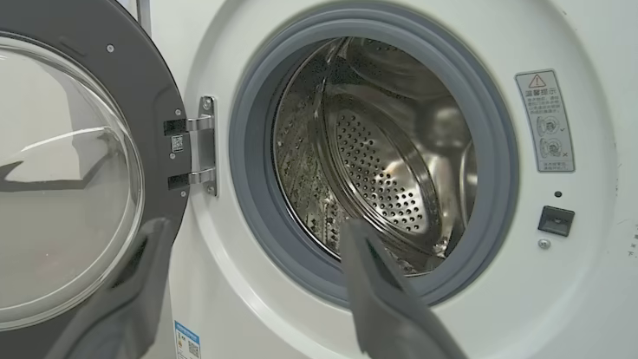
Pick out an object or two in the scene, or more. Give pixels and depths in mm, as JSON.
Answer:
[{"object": "drum", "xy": [382, 154], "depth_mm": 797}]

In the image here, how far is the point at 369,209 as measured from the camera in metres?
0.83

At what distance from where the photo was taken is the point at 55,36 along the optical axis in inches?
14.89

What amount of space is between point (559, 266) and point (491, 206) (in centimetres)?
6.9

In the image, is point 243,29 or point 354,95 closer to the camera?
point 243,29

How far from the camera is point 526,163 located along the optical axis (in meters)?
0.38

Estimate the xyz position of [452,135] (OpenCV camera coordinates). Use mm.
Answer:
(210, -72, 739)

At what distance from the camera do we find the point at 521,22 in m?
0.35

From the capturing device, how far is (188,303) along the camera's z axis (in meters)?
0.67

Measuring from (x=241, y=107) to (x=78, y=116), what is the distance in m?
0.20

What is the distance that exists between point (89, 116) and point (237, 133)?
0.19m

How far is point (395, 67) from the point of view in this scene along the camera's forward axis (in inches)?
28.14

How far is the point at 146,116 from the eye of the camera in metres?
0.47

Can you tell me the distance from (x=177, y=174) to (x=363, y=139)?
14.91 inches

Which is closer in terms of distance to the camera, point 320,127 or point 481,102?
point 481,102

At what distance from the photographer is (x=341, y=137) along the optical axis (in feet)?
2.65

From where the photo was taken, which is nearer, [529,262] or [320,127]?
[529,262]

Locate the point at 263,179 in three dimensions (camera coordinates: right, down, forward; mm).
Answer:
(-78, -1, 578)
